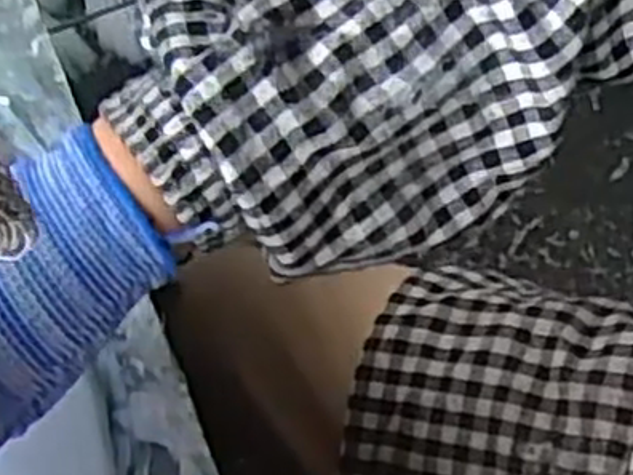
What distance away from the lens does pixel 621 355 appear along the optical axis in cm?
48.5

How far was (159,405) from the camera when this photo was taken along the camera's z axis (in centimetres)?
37.4

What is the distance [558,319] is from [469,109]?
0.221m

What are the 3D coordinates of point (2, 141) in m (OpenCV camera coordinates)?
(-0.123, -0.037, 0.428)

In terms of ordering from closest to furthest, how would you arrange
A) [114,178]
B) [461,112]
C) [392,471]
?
[114,178] < [461,112] < [392,471]

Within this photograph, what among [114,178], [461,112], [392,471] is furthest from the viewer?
[392,471]

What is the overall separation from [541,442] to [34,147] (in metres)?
0.256

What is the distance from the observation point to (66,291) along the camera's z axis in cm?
28.9

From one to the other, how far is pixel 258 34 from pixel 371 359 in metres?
0.287

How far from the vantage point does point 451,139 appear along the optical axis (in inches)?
12.95

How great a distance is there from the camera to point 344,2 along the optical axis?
0.307 meters

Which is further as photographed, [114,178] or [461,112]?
[461,112]

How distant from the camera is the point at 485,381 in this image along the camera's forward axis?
517 millimetres

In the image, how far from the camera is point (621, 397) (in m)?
0.477

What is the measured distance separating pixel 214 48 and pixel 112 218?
0.173 feet

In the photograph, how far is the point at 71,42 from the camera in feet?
3.566

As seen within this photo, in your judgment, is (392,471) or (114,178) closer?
(114,178)

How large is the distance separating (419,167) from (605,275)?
86.9cm

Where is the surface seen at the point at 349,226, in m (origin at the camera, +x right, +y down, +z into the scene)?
(0.010, -0.003, 0.325)

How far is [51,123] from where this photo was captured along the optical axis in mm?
432

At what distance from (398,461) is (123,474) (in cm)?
19.9

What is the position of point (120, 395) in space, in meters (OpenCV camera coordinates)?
(-0.069, 0.055, 0.376)
